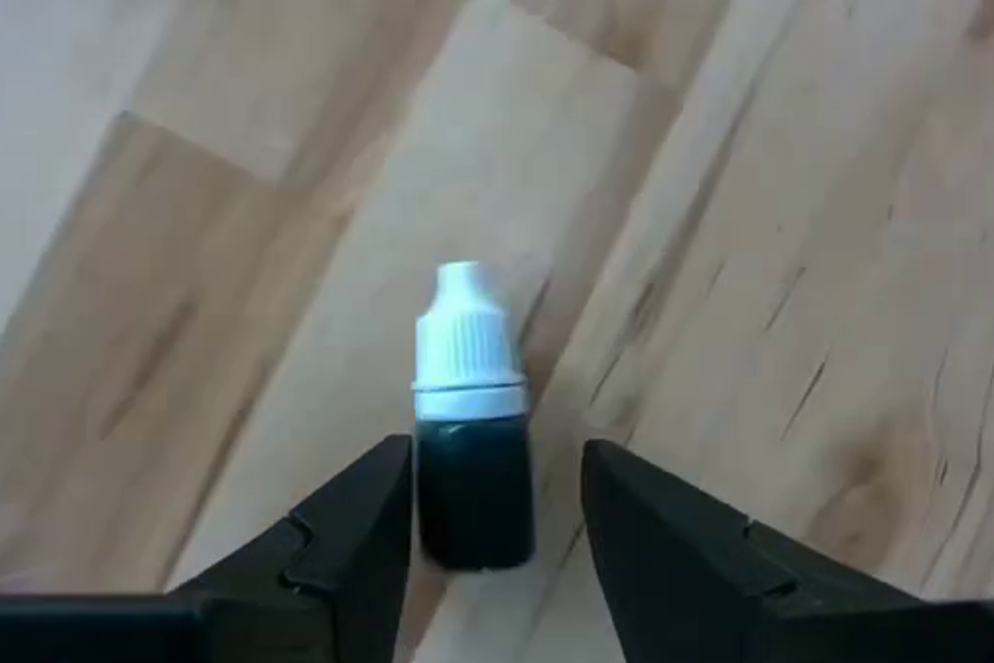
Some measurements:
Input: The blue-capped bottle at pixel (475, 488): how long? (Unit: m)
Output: 0.050 meters.
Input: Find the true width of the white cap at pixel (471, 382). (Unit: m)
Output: Something like 0.015 meters.
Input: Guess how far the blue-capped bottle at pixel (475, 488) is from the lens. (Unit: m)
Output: Somewhere near 0.101 meters.
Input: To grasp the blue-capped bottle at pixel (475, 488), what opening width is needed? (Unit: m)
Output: About 0.018 meters.
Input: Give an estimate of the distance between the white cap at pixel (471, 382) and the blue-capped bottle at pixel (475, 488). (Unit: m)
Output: It comes to 0.017 meters.
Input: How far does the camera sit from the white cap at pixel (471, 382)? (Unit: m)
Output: Depth: 0.101 meters.
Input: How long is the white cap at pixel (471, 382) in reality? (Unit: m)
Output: I'd guess 0.027 meters.
